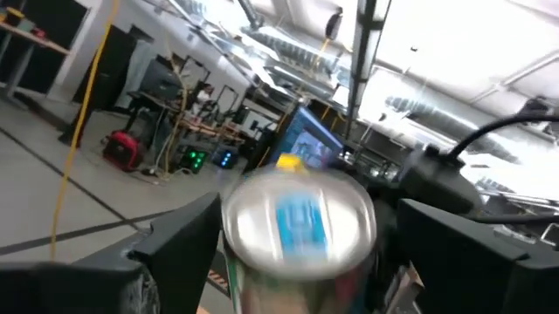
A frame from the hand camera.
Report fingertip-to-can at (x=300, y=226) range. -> around 0.4 inches
